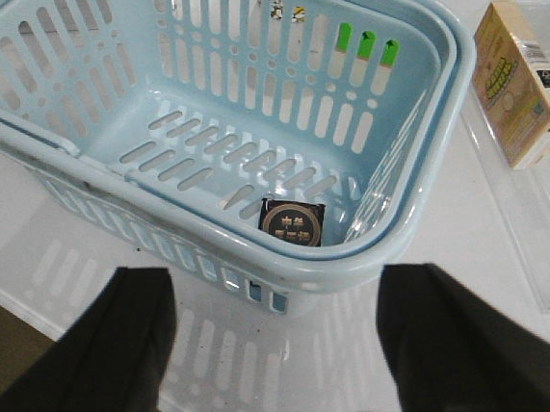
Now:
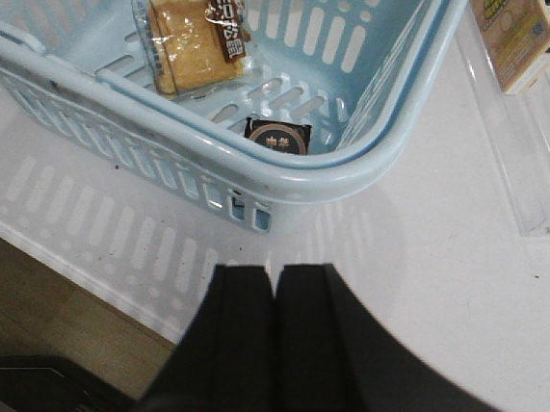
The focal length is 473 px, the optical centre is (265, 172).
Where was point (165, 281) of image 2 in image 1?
[183, 366]
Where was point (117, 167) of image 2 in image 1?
[138, 249]
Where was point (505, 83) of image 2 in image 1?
[512, 159]
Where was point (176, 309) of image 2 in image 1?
[194, 395]
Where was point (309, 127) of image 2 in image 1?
[323, 206]
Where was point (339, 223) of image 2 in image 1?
[356, 302]
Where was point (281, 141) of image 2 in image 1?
[296, 220]
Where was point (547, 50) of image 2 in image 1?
[549, 129]
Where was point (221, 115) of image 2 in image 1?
[237, 195]
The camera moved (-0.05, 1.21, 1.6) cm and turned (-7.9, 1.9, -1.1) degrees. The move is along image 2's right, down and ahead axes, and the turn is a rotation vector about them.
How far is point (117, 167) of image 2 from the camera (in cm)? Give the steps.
Match in image 1: (138, 249)
Lens distortion: small
Corrected for the turn = (138, 249) rotated by (7.9, -1.9, 1.1) degrees = (122, 181)
Disparity in y = 181 - 167 = 14 px
Pixels from centre = 181 - 172 = 9 px
Depth = (focal length × move down - pixels from centre × move ahead) / disparity = (473 × 1.21 - 9 × 1.6) / 14 = (572.33 - 14.4) / 14 = 557.93 / 14 = 39.9 cm
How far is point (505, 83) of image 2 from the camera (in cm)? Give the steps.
Match in image 1: (512, 159)
Lens distortion: small
Corrected for the turn = (512, 159) rotated by (7.9, -1.9, 1.1) degrees = (496, 98)
Disparity in y = 98 - 83 = 15 px
Pixels from centre = 98 - 172 = -74 px
Depth = (focal length × move down - pixels from centre × move ahead) / disparity = (473 × 1.21 - (-74) × 1.6) / 15 = (572.33 - (-118.4)) / 15 = 690.73 / 15 = 46.0 cm
